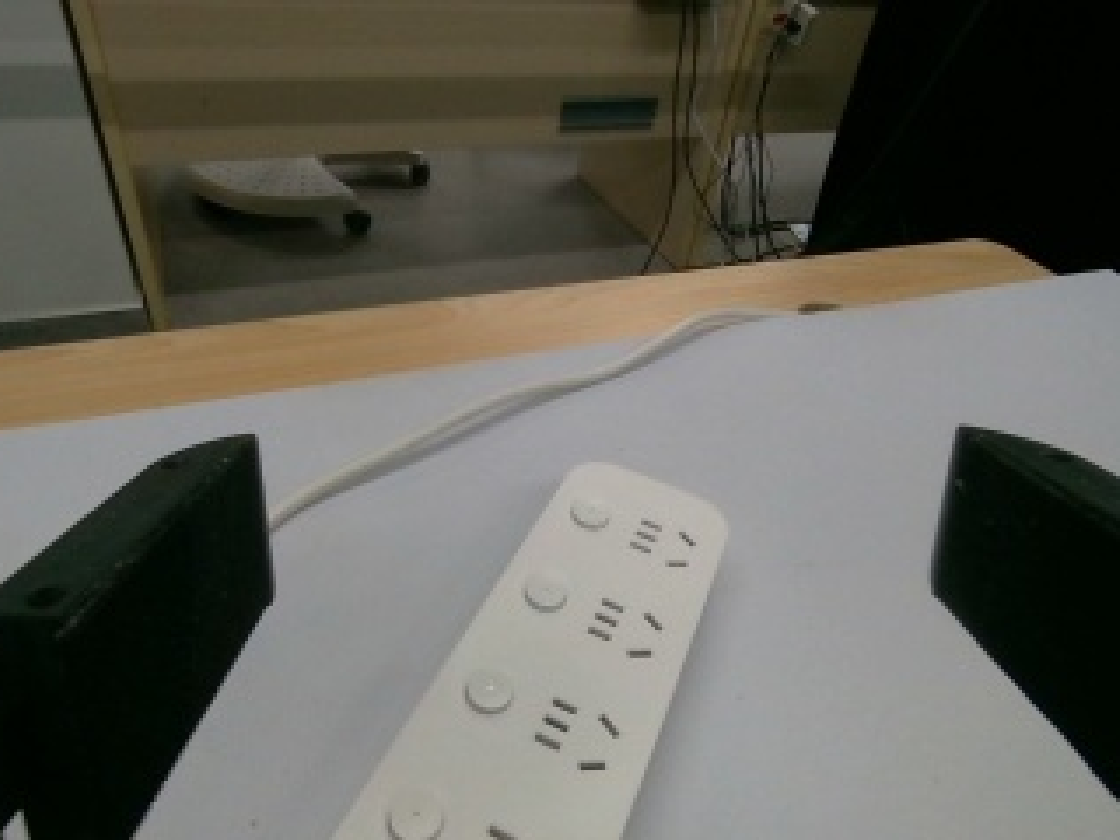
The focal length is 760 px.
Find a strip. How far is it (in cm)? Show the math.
Pixel: (551, 673)
Edge pixels: (463, 633), (648, 753)
Apparent size = √((648 - 463)² + (753 - 633)²) = 221 px
Real size ≈ 6.7 cm
Distance = focal length · real size / apparent size = 760 · 6.7 / 221 = 23.0 cm
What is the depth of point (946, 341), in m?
0.479
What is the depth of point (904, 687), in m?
0.282
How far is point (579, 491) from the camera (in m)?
0.299
